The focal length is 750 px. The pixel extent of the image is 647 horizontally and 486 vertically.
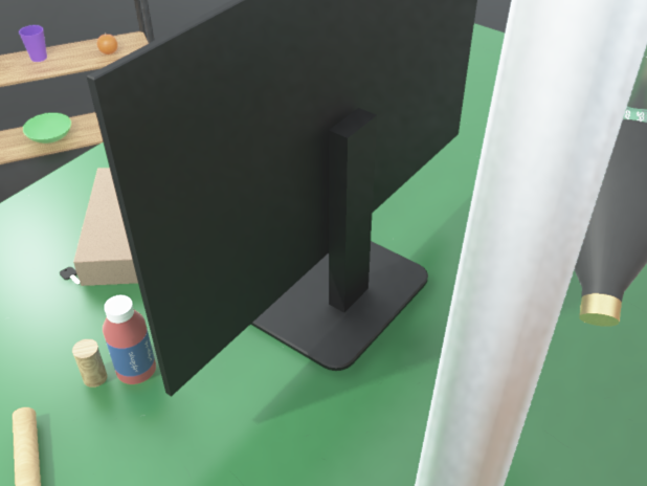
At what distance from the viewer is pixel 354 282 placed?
960 mm

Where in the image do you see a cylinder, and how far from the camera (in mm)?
(90,362), 873 mm

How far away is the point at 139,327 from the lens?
860 mm

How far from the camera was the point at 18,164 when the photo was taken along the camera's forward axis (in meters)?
2.637

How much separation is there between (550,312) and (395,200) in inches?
35.06

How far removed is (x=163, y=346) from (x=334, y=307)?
1.015 feet

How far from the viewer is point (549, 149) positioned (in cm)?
23.1

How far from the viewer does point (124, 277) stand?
1020mm

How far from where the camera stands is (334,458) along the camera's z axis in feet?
2.712

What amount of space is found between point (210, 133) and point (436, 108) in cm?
44.6

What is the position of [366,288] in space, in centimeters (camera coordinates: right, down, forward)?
(5.8, 6.1, 100.2)

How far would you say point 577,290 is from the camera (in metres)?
1.015

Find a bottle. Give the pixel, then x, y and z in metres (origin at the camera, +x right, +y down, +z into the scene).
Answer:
(128, 341), at (-0.221, 0.112, 0.854)

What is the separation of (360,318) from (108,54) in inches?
77.23

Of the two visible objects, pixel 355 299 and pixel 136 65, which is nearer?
pixel 136 65

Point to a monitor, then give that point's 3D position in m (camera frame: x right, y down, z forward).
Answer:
(286,152), at (-0.037, -0.090, 0.757)

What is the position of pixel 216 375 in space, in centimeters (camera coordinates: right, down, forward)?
(-13.0, 16.1, 91.3)

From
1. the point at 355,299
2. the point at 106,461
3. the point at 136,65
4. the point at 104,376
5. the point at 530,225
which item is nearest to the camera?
the point at 530,225

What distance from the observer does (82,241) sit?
1.026 metres
